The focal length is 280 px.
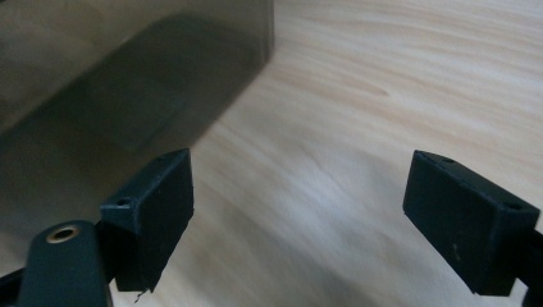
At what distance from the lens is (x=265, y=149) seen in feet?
0.507

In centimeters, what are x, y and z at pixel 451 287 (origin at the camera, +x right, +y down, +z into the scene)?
(7.1, 5.3, 10.9)

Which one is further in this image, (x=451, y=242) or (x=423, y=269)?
(x=423, y=269)

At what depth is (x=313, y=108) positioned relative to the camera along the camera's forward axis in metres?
0.166

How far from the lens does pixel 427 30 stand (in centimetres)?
19.2

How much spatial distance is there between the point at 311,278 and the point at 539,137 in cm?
13.4

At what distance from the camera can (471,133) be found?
14.4 cm

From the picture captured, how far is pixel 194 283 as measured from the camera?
0.121 metres

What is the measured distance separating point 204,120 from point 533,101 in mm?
185

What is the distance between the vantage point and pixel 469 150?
0.456ft

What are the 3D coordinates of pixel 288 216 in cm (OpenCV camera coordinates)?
(0.8, 3.0, 13.2)

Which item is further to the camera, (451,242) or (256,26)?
(256,26)

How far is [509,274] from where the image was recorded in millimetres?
64

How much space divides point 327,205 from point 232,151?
6.0 centimetres

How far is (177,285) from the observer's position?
12.1cm

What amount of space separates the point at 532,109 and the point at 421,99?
0.054m

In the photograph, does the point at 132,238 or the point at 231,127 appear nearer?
the point at 132,238

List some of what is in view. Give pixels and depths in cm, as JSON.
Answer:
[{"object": "box wall", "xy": [128, 77], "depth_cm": 20.1}]
